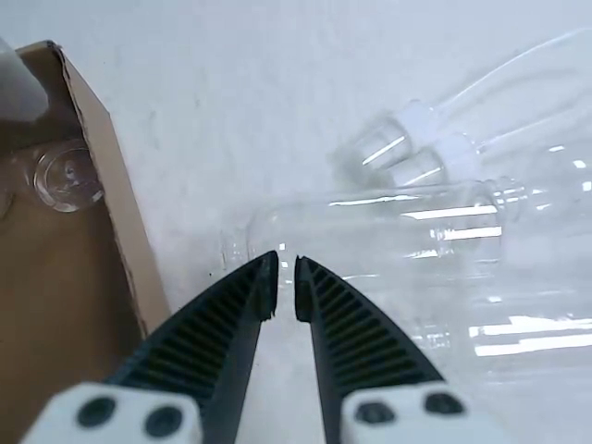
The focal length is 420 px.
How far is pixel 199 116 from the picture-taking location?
8.97 inches

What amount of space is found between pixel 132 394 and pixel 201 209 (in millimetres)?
141

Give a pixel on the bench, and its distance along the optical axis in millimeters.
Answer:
[232, 92], 232 millimeters

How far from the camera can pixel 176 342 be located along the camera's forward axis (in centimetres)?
9.4

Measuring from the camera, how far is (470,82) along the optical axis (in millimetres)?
229

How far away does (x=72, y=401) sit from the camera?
0.071m

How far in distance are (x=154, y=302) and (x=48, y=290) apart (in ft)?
0.219

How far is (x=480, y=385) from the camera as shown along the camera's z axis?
17.6 centimetres

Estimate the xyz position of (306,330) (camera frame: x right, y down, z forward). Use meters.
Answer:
(0.001, 0.048, 0.186)

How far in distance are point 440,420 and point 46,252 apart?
199 millimetres

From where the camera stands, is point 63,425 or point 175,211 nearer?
point 63,425

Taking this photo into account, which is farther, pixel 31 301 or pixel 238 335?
pixel 31 301

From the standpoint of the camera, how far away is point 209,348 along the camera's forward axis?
9.4cm

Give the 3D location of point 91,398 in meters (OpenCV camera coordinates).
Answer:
(-0.037, 0.030, 0.072)

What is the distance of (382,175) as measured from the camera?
210mm

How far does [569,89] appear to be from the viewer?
226 mm

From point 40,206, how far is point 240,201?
0.101m

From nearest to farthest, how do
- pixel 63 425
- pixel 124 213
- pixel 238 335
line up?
pixel 63 425 → pixel 238 335 → pixel 124 213
